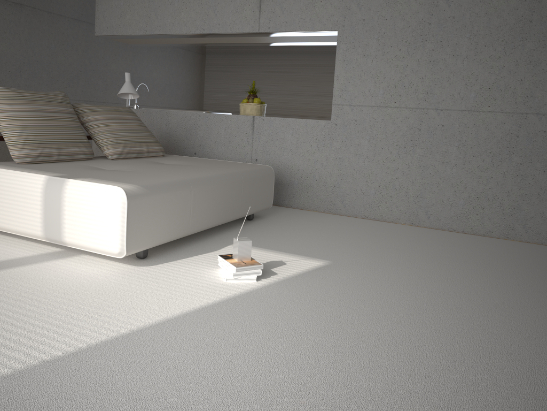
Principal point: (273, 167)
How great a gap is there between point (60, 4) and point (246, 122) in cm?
366

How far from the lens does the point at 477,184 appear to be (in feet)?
14.9

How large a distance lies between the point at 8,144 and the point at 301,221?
8.66ft

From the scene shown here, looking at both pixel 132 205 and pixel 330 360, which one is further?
pixel 132 205

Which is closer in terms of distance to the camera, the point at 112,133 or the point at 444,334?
the point at 444,334

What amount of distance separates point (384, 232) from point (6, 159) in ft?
16.8

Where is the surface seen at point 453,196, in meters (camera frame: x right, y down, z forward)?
(1.77, 0.28, 4.64)

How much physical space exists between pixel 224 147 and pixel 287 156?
32.5 inches

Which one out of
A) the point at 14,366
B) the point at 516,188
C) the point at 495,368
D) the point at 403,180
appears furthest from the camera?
the point at 403,180

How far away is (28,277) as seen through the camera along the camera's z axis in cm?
270

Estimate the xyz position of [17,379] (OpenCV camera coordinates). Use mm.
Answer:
(-915, 758, 1690)

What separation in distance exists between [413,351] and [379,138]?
121 inches

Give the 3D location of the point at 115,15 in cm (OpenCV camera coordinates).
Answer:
(-210, -201, 627)

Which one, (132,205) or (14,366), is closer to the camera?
(14,366)

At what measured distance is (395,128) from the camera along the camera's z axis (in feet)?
15.9

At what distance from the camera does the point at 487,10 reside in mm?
4407

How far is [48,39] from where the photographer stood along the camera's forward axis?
6812 mm

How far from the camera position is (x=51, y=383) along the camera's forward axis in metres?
1.68

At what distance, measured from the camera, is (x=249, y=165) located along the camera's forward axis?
470 cm

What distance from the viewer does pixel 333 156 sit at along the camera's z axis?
5129 mm

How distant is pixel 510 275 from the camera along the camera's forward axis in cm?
332

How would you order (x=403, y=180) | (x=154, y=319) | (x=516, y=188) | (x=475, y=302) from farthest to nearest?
(x=403, y=180) > (x=516, y=188) > (x=475, y=302) > (x=154, y=319)

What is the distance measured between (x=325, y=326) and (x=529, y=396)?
34.8 inches
